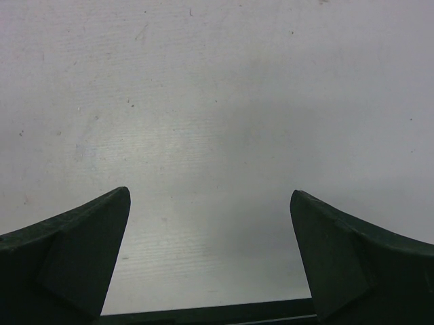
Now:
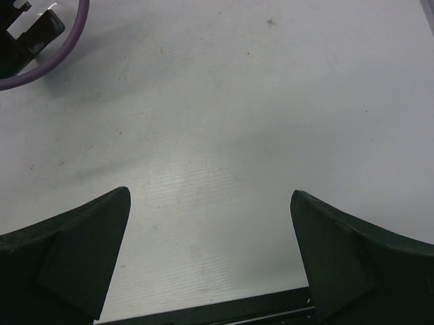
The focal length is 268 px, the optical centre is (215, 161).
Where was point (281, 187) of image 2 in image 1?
[308, 191]
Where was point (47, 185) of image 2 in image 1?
[39, 156]
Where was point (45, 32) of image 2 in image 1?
moved
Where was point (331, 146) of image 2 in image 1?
[368, 153]
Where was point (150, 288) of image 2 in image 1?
[154, 284]
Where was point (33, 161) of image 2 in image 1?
[23, 126]
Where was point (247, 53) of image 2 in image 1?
[291, 32]
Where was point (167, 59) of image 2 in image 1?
[197, 24]
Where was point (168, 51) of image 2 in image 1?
[198, 14]
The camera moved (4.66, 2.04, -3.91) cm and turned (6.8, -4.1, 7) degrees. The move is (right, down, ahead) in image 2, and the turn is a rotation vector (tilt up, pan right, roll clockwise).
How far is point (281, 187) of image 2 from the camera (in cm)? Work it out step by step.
Same point in image 1: (308, 191)
Lens distortion: small
Without the rotation = (308, 191) rotated by (-6.8, 4.1, -7) degrees = (337, 212)
Parallax in x = 337 − 281 = 56 px
Pixels from centre = 337 − 215 = 122 px
Depth = (focal length × move right − pixels from centre × move ahead) ÷ parallax = (268 × 4.66 − 122 × (-3.91)) ÷ 56 = (1248.88 − (-477.02)) ÷ 56 = 1725.9 ÷ 56 = 30.8 cm
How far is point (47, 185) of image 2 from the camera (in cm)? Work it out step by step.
Same point in image 1: (39, 156)
Lens distortion: small
Without the rotation = (39, 156) rotated by (-6.8, 4.1, -7) degrees = (66, 207)
Parallax in y = 207 − 185 = 22 px
Pixels from centre = 207 − 161 = 46 px
Depth = (focal length × move down − pixels from centre × move ahead) ÷ parallax = (268 × 2.04 − 46 × (-3.91)) ÷ 22 = (546.72 − (-179.86)) ÷ 22 = 726.58 ÷ 22 = 33.0 cm
